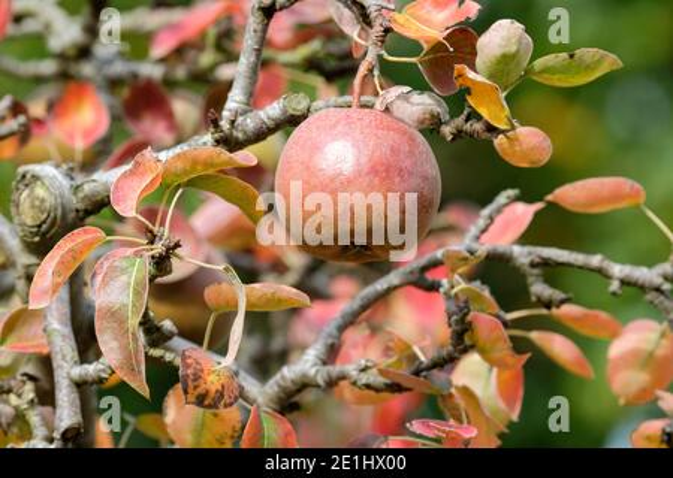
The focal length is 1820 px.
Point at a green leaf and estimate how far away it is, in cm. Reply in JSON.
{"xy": [123, 318], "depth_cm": 66.5}
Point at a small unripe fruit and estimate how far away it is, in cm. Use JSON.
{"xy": [361, 174], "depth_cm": 67.7}
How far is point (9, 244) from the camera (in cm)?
81.3
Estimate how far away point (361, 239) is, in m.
0.69
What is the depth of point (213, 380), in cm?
69.2
